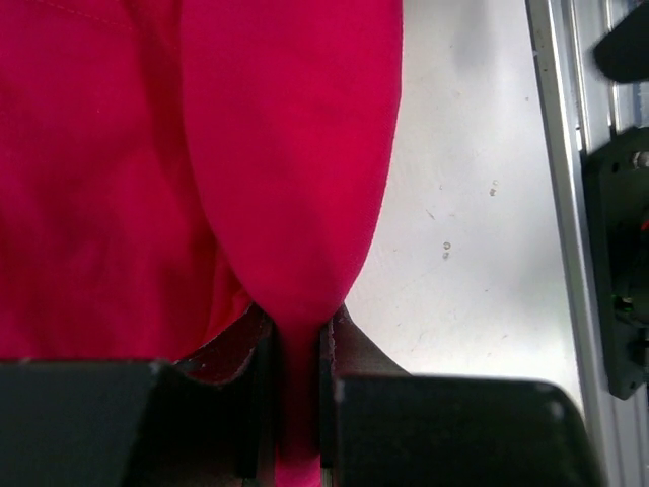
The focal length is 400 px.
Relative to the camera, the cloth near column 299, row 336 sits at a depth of 95 millimetres.
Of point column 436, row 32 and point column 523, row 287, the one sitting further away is point column 523, row 287.
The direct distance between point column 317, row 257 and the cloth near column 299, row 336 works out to 26 millimetres.
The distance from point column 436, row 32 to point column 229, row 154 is 120 millimetres.
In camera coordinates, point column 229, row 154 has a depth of 110 millimetres.
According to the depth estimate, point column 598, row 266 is 261 millimetres from the camera.
